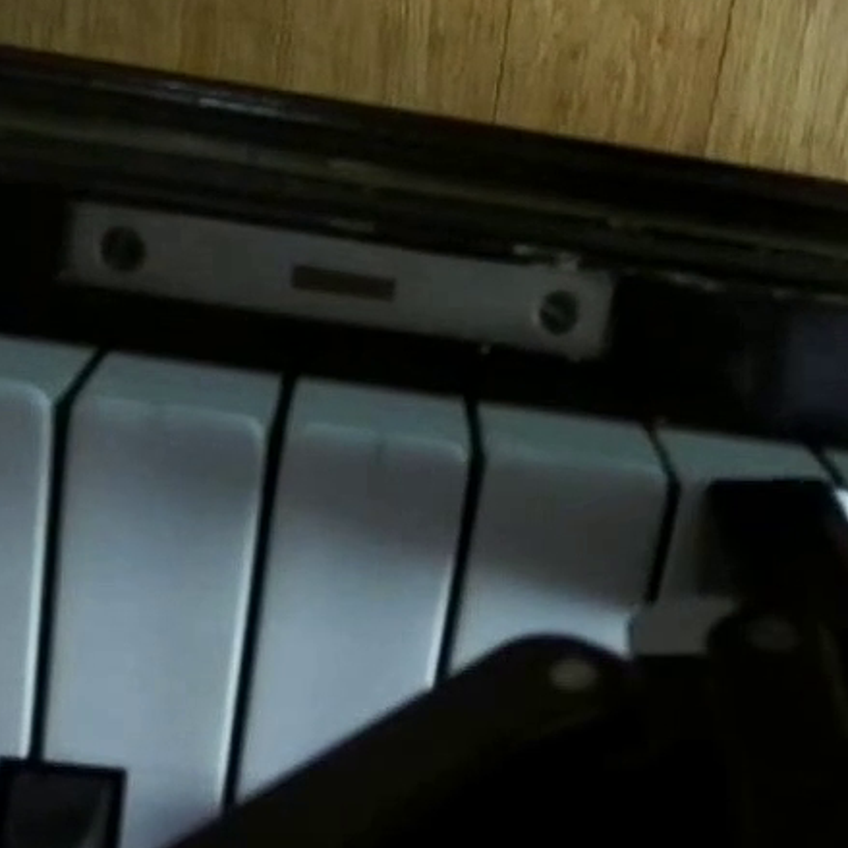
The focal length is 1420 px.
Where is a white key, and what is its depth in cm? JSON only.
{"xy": [742, 460], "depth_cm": 17.9}
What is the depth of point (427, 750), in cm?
10.9
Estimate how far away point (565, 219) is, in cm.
18.8
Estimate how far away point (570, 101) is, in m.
0.883
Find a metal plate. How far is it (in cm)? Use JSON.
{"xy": [342, 281], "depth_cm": 17.9}
